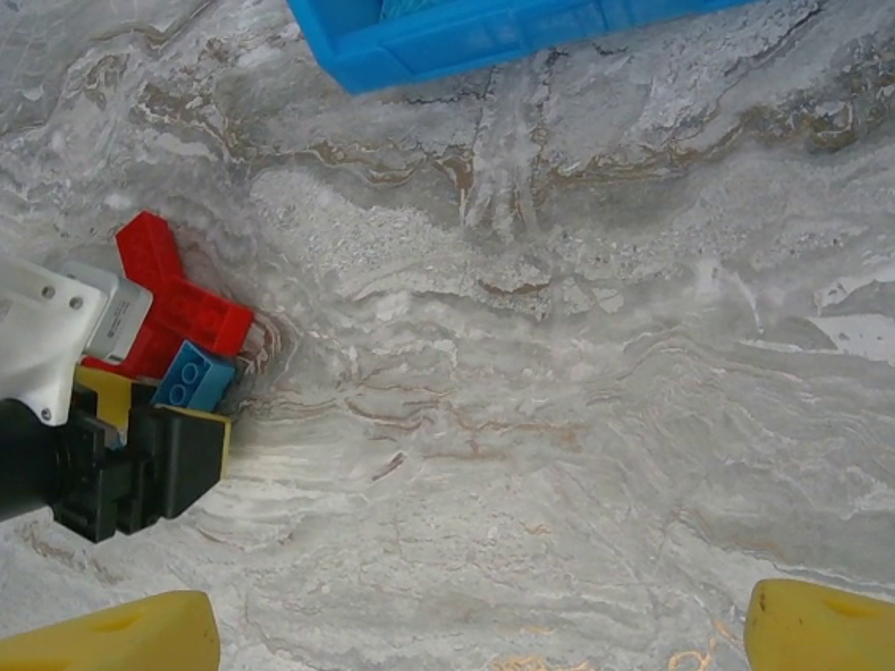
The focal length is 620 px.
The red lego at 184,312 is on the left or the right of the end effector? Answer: Left
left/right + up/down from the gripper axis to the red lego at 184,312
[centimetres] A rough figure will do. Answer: Left 19 centimetres; down 6 centimetres
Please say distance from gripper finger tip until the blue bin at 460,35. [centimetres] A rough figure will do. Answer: 30 centimetres
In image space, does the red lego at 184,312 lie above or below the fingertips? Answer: Above
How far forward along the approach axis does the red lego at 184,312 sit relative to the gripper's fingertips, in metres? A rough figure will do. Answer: 0.31 metres
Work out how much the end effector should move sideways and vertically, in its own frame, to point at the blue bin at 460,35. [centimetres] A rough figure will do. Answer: Left 1 centimetre and up 10 centimetres
